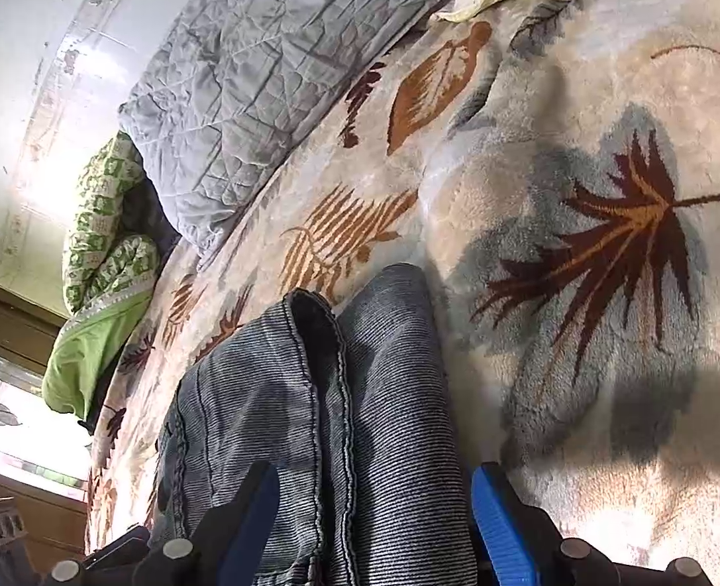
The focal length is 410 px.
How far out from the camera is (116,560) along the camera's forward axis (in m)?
0.19

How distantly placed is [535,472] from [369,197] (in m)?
0.24

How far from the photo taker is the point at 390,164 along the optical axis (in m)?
0.31

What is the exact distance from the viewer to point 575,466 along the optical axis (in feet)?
0.36

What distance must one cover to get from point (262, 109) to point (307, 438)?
0.42 meters

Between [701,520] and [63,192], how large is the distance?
137.2 cm

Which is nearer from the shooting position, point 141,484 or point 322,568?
point 322,568

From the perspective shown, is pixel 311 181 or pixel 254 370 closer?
pixel 254 370

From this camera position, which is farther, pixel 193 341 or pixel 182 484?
pixel 193 341

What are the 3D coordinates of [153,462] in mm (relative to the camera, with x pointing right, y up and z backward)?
(-245, -188, -402)

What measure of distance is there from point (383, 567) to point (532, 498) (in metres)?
0.06

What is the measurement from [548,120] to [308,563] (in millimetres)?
236

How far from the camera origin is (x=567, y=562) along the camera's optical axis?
61 millimetres

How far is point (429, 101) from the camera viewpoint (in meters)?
0.32

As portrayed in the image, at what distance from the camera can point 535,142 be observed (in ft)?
0.59

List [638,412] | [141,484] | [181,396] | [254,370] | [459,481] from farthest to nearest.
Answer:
[141,484], [181,396], [254,370], [459,481], [638,412]

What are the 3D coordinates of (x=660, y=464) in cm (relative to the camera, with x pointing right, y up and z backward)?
(9.0, -4.7, -8.9)

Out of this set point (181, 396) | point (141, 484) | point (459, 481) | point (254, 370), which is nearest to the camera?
point (459, 481)

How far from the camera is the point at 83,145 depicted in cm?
87.6

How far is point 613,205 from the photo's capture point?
14.7 centimetres

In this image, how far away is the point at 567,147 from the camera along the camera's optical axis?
0.585 feet

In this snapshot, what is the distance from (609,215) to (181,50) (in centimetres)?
63.5

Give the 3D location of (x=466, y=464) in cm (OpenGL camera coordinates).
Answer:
(4.0, -6.3, -13.8)
